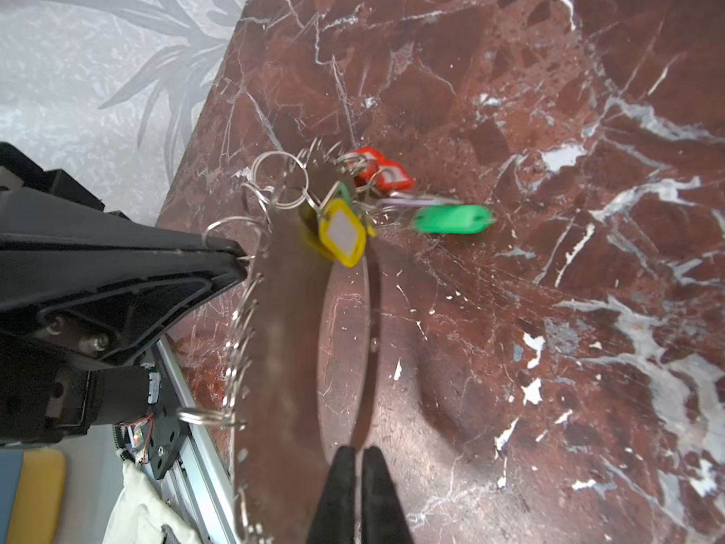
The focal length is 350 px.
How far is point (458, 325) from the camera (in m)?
0.215
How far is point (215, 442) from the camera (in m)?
0.348
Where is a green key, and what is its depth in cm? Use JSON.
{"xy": [443, 218], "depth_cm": 22.1}
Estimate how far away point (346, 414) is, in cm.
25.4
